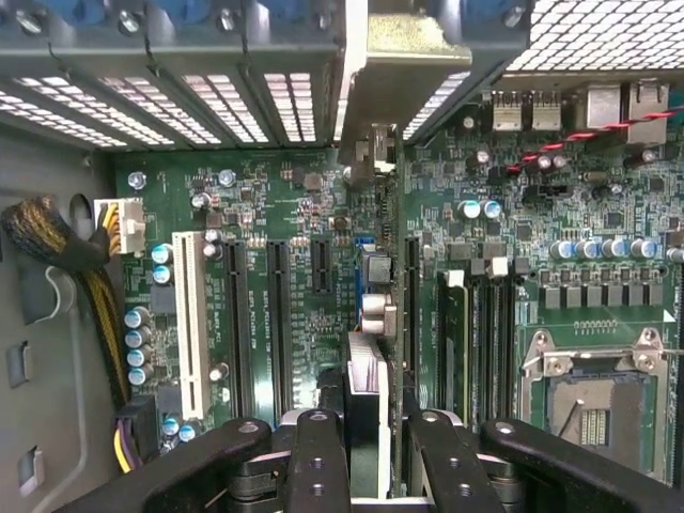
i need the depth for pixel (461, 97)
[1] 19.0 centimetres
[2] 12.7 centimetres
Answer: 2
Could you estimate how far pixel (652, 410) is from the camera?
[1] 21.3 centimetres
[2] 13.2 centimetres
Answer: 1
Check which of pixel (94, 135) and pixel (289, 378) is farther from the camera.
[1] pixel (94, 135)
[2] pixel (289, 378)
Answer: 2
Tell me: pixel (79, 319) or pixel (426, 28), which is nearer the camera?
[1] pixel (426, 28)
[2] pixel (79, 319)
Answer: 1
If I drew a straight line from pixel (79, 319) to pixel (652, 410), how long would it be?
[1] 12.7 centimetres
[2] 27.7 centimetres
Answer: 2
